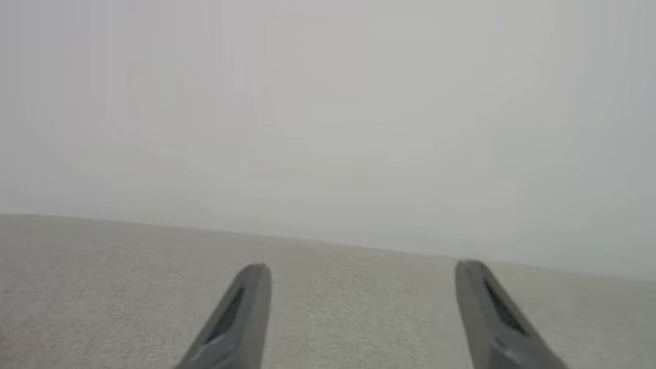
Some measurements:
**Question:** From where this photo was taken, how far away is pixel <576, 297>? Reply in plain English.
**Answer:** Pixel <576, 297> is at a depth of 437 millimeters.

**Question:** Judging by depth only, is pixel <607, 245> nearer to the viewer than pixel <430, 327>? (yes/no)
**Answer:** No

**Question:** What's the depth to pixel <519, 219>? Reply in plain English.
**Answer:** From the lens, pixel <519, 219> is about 678 millimeters away.

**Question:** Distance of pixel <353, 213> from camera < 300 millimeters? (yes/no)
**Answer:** No

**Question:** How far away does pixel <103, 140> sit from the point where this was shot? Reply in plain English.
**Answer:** The distance between the lens and pixel <103, 140> is 612 millimeters.

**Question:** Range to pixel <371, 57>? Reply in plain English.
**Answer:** From the viewpoint of this photo, pixel <371, 57> is 593 millimeters away.

